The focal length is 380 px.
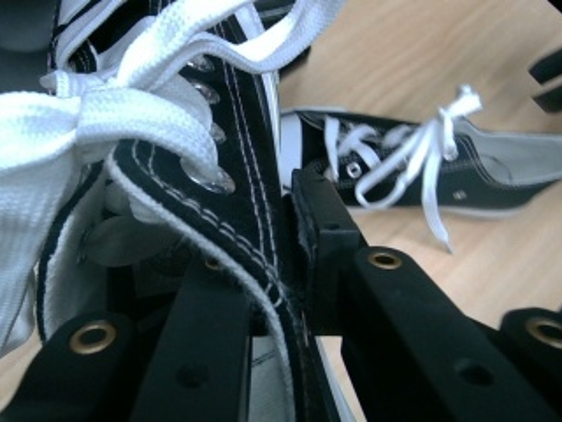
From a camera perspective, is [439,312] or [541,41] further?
[541,41]

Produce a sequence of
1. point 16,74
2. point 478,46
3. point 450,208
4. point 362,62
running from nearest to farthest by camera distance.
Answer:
point 16,74 < point 450,208 < point 362,62 < point 478,46

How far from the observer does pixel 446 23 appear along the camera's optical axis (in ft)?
1.314

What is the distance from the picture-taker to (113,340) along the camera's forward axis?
2.33 inches

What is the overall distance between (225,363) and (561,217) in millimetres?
402

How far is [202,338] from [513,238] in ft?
1.173

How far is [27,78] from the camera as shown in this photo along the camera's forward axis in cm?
20.3

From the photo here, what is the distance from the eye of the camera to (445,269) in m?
0.326

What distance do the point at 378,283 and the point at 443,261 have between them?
282 millimetres

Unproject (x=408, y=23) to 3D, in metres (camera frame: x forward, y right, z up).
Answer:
(0.391, 0.127, 0.187)

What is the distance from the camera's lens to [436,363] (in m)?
0.054

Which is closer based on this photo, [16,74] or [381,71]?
[16,74]

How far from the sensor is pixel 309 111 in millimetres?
296

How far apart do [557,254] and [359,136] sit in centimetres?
21.8

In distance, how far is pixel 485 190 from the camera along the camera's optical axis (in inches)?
11.25

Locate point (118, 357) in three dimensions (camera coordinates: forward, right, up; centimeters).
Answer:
(5.6, -2.5, -2.2)

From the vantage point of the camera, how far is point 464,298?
1.059ft

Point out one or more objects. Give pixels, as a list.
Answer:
- fabric [230,218]
